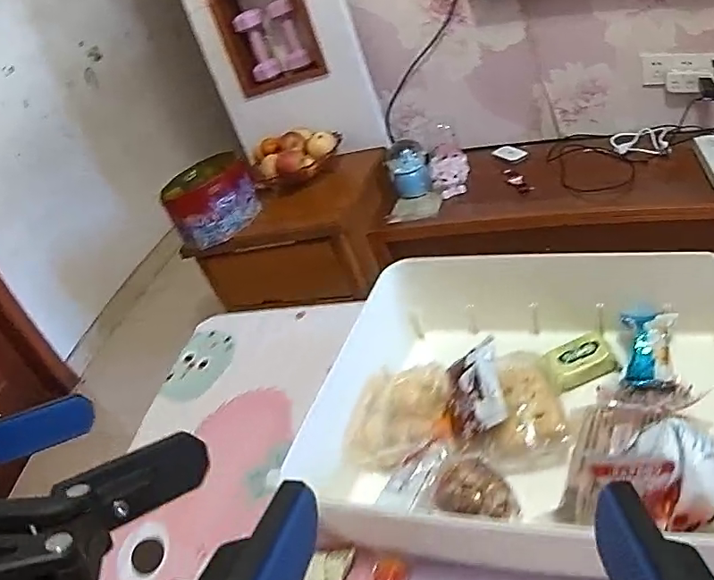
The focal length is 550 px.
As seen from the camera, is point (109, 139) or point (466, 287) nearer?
point (466, 287)

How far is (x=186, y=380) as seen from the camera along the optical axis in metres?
0.634

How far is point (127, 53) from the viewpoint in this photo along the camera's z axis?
243.8 cm

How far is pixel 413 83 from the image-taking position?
1.497 m

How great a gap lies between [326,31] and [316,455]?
4.186 feet

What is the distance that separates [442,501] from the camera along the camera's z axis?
1.185 ft

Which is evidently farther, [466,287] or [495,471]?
[466,287]

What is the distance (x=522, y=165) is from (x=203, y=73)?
2274 mm

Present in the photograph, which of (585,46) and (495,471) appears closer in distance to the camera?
(495,471)

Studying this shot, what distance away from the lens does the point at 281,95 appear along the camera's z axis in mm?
1523

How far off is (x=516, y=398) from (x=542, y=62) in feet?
4.015

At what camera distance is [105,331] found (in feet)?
7.571

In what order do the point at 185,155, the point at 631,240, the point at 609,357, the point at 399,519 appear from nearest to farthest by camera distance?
the point at 399,519 < the point at 609,357 < the point at 631,240 < the point at 185,155

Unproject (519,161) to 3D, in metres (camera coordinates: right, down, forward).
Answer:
(0.432, -0.359, 1.420)

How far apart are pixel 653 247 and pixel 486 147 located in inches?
23.64

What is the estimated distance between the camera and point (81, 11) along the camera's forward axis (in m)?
2.148

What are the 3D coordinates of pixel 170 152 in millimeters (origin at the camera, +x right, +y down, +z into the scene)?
(-1017, -742, 2761)

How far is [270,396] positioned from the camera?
557mm

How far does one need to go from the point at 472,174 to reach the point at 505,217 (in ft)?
0.850

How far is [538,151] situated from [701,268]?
3.753 feet

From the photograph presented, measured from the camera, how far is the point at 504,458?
0.377m

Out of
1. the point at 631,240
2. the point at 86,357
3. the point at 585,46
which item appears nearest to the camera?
the point at 631,240

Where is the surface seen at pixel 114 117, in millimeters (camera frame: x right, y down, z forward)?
(-1205, -850, 2404)
